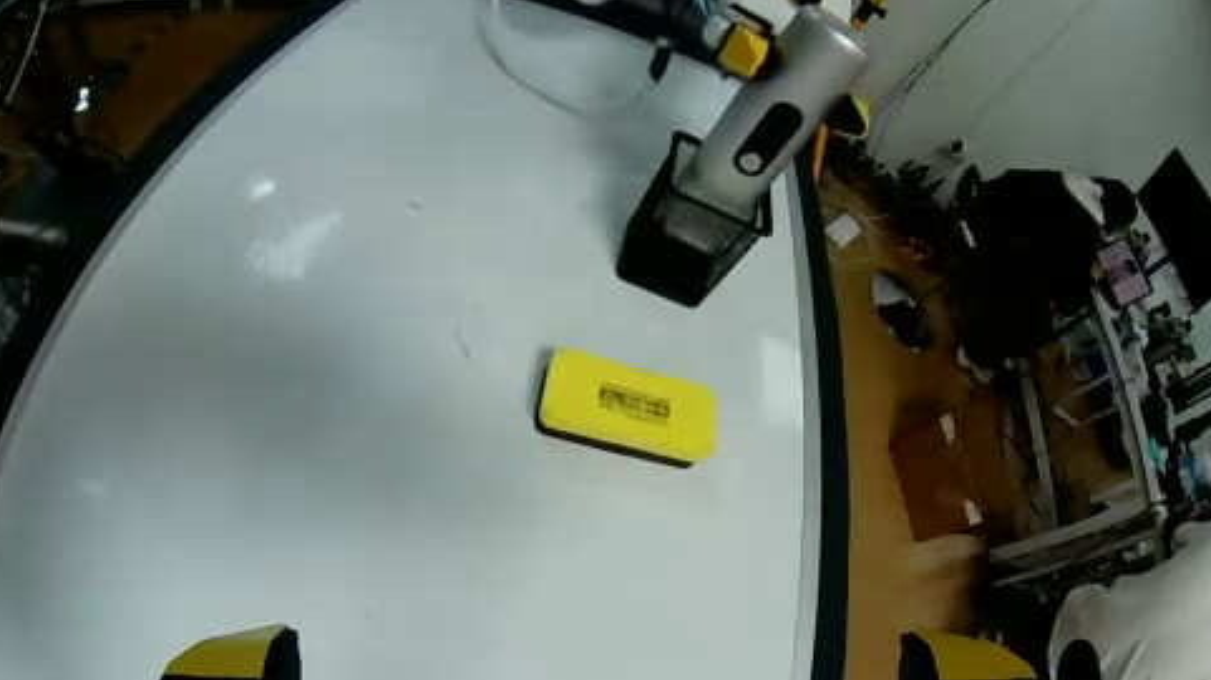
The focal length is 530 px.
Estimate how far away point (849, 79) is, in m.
0.22
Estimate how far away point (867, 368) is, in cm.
168.8
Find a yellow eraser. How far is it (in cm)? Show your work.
Position in the image: (605, 404)
Opposite edges: (544, 387), (713, 429)
Size in the image = √((713 − 544)² + (429 − 387)²) = 174 px
True size ≈ 10.9 cm
Distance from the camera = focal length × true size / size in the image = 530 × 10.9 / 174 = 33.2 cm
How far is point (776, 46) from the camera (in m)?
0.23
